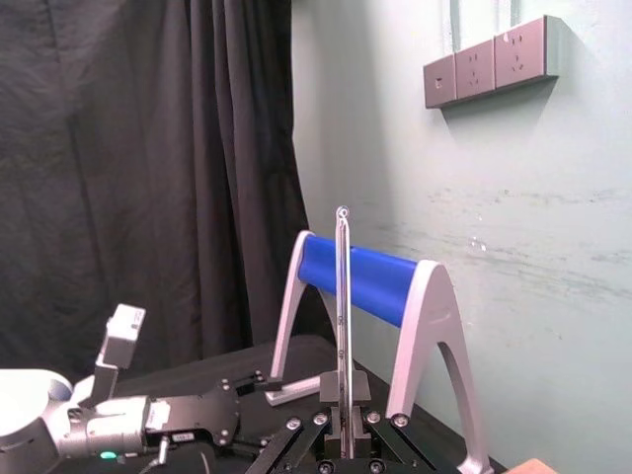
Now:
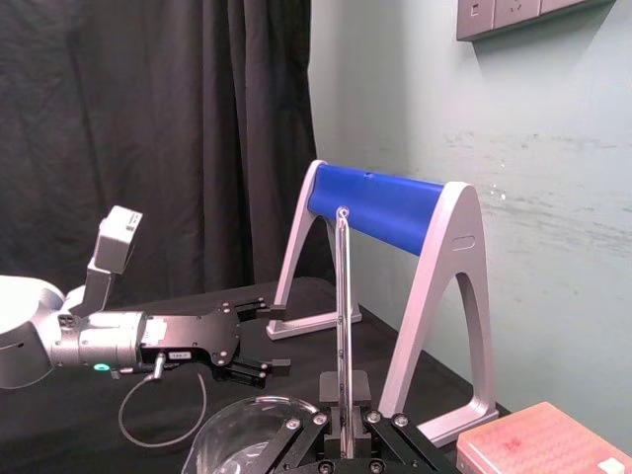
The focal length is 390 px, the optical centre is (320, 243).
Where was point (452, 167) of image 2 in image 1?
[434, 220]
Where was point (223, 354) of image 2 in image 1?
[224, 433]
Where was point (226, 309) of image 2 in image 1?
[225, 386]
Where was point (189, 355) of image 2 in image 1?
[191, 437]
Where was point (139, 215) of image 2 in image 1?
[142, 312]
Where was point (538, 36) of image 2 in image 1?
[497, 104]
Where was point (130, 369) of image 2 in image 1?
[135, 453]
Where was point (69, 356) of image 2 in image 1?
[77, 448]
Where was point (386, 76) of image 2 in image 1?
[366, 137]
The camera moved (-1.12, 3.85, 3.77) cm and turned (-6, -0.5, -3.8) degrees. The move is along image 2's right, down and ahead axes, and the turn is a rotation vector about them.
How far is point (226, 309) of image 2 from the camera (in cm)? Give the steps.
In image 1: (225, 386)
Lens distortion: small
Without the rotation = (225, 386) rotated by (6, 0.5, 3.8) degrees = (224, 335)
Shift in y = 335 − 309 = 26 px
Pixels from centre = 335 − 243 = 92 px
Depth = (focal length × move down − pixels from centre × move ahead) / shift = (390 × 3.85 − 92 × 3.77) / 26 = (1501.5 − 346.84) / 26 = 1154.66 / 26 = 44.4 cm
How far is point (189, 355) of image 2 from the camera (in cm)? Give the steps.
In image 1: (191, 437)
Lens distortion: small
Without the rotation = (191, 437) rotated by (6, 0.5, 3.8) degrees = (190, 380)
Shift in y = 380 − 355 = 25 px
Pixels from centre = 380 − 243 = 137 px
Depth = (focal length × move down − pixels from centre × move ahead) / shift = (390 × 3.85 − 137 × 3.77) / 25 = (1501.5 − 516.49) / 25 = 985.01 / 25 = 39.4 cm
